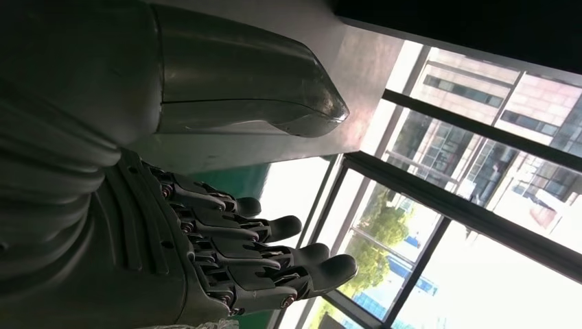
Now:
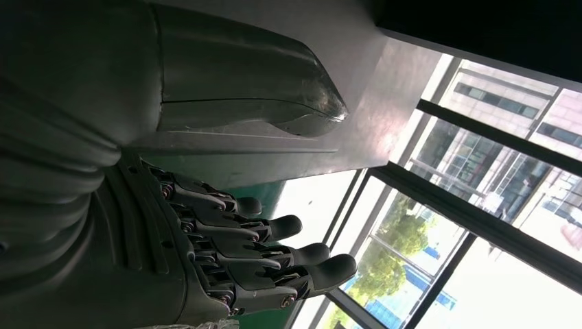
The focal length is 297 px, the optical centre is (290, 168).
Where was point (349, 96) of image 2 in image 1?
hidden
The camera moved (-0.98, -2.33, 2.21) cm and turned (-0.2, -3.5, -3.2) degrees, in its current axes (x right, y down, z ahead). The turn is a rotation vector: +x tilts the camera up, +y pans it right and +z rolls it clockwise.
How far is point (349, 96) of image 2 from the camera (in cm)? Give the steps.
Same point in image 1: hidden, so can't triangulate
Depth ≈ 33.2 cm
